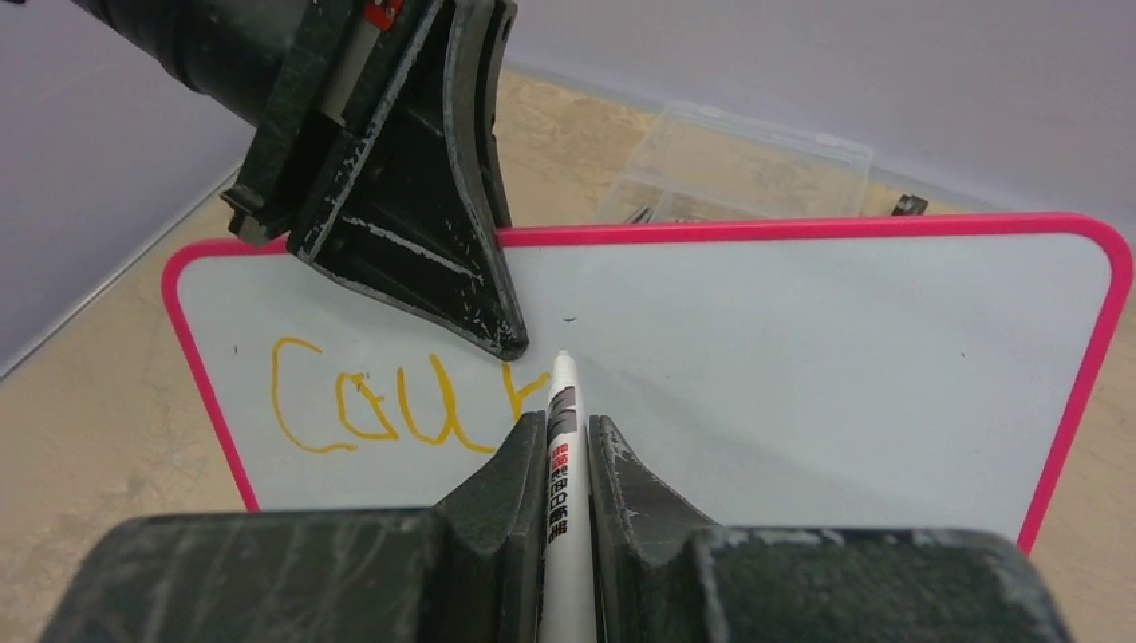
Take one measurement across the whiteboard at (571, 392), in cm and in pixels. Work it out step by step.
Actual size ≈ 34.9 cm
Edges: (205, 401), (1092, 380)
Size in the image = √((1092 - 205)² + (401 - 380)²) = 887 px
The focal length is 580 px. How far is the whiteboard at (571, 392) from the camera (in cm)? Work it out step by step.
Depth = focal length × actual size / size in the image = 580 × 34.9 / 887 = 22.8 cm
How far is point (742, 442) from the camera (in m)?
0.234
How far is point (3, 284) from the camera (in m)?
0.519
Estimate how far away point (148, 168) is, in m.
0.584
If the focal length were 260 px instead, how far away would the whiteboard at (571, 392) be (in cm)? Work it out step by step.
Depth = focal length × actual size / size in the image = 260 × 34.9 / 887 = 10.2 cm
